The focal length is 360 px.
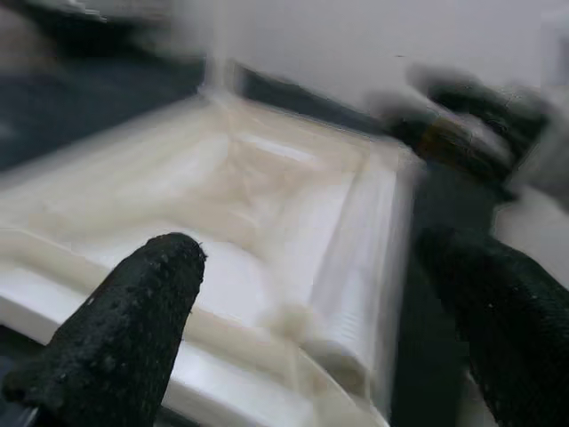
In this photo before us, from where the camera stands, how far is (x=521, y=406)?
0.216ft

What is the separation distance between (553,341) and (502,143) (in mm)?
208

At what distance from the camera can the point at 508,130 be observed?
0.757 ft

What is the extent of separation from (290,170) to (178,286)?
41.3 centimetres

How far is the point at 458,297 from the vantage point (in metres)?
0.085

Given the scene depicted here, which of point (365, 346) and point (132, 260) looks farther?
point (365, 346)

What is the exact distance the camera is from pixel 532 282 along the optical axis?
0.067 m

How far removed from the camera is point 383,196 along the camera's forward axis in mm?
485

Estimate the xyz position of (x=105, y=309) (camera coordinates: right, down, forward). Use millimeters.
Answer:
(-32, 17, 63)

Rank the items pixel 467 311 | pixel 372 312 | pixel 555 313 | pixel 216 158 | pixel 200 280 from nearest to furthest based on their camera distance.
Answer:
pixel 555 313, pixel 467 311, pixel 200 280, pixel 372 312, pixel 216 158

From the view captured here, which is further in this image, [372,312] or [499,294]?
[372,312]

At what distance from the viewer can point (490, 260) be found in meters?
0.076

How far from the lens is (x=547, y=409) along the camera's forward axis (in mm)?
61

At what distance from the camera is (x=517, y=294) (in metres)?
0.068

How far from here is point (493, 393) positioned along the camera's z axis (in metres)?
0.072

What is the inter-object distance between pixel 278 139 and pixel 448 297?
0.536 m

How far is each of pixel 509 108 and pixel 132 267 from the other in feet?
0.812

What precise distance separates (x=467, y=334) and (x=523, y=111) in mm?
204

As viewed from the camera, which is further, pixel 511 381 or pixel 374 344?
pixel 374 344

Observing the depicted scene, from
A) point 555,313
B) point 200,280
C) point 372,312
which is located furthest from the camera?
point 372,312

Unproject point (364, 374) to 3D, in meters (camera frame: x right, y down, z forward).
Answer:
(0.051, 0.108, 0.240)

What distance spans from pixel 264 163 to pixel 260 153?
16 mm

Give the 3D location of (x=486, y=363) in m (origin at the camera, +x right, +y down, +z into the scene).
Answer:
(0.041, 0.031, 0.075)
